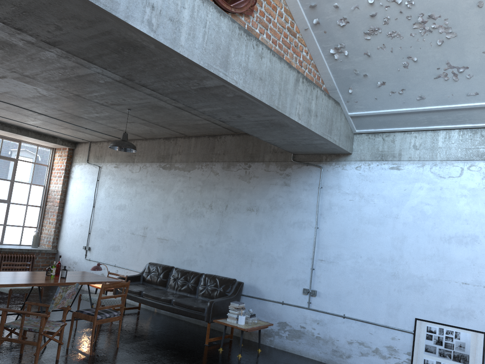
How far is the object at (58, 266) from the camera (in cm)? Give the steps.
Edges: (59, 255), (57, 276)
Physical span ≈ 33.7 cm
Apparent span = √((59 − 57)² + (276 − 255)²) = 21 px
Focal length ≈ 420 px
Distance = focal length × physical span ÷ apparent span = 420 × 33.7 ÷ 21 = 674.0 cm
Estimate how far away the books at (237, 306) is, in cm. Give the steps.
Edges: (229, 305), (244, 306)
Physical span ≈ 25.2 cm
Apparent span = √((244 − 229)² + (306 − 305)²) = 15 px
Distance = focal length × physical span ÷ apparent span = 420 × 25.2 ÷ 15 = 705.6 cm
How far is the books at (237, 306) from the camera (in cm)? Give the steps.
Edges: (228, 306), (244, 306)
Physical span ≈ 26.3 cm
Apparent span = 244 − 228 = 16 px
Distance = focal length × physical span ÷ apparent span = 420 × 26.3 ÷ 16 = 690.4 cm
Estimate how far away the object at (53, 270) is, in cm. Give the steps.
Edges: (54, 261), (53, 276)
Physical span ≈ 23.8 cm
Apparent span = √((54 − 53)² + (276 − 261)²) = 15 px
Distance = focal length × physical span ÷ apparent span = 420 × 23.8 ÷ 15 = 666.4 cm
